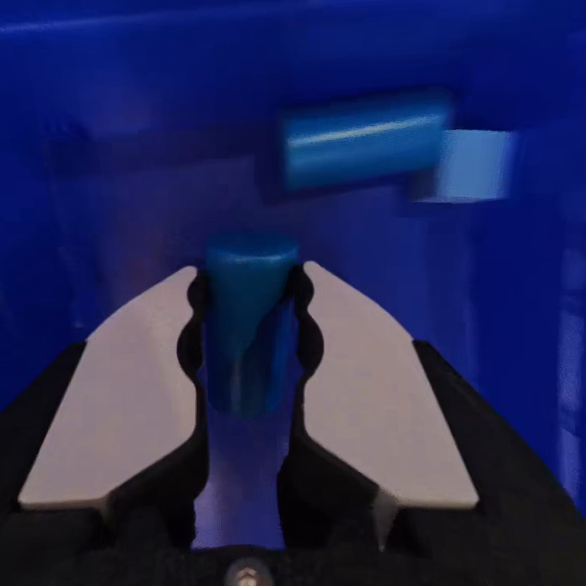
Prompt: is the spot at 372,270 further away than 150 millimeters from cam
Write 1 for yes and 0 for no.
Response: 1

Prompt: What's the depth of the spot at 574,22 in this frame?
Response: 13.2 centimeters

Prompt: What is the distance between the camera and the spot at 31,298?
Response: 13.6 centimeters

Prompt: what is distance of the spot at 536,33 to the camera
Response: 13.5 centimeters

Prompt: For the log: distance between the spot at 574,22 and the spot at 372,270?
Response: 10.5 centimeters

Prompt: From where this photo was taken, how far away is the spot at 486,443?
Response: 7.3 centimeters

